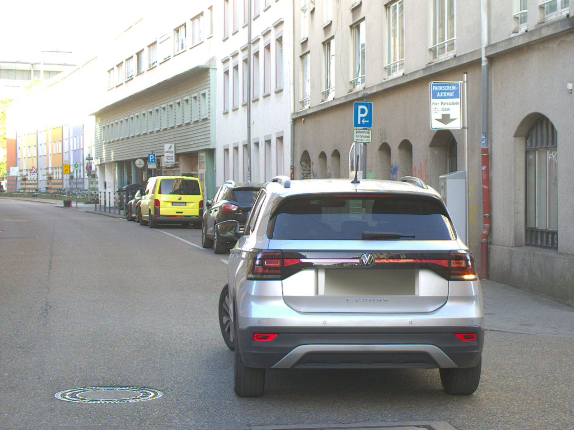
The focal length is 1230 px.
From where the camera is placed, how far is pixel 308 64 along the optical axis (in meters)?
35.9

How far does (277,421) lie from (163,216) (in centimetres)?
3616

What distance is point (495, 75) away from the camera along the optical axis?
741 inches

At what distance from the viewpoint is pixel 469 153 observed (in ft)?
66.0

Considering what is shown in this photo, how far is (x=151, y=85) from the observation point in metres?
70.1

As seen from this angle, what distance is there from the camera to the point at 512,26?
18.3m

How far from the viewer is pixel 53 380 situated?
9562 millimetres

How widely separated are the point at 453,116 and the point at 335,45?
13.3 meters

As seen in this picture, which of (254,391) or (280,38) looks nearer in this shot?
(254,391)

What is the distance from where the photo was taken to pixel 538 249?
17541 mm

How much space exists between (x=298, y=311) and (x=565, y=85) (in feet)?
30.6

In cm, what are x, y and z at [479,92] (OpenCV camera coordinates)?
(307, -194, 1959)

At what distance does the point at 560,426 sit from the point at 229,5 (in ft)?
146

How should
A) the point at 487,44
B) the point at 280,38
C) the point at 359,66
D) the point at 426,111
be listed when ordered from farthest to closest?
the point at 280,38 > the point at 359,66 > the point at 426,111 > the point at 487,44

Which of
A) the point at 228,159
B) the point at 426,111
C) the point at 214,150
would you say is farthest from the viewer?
the point at 214,150

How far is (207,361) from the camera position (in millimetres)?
10739

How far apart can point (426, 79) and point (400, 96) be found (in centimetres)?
252

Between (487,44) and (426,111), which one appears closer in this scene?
(487,44)

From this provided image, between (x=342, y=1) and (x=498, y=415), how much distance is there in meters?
24.0

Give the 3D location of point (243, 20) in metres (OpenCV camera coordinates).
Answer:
(-1.68, -7.53, 47.83)

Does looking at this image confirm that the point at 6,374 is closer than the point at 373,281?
No

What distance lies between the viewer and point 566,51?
636 inches

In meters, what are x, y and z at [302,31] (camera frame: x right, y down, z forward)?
(0.47, -5.41, 36.38)
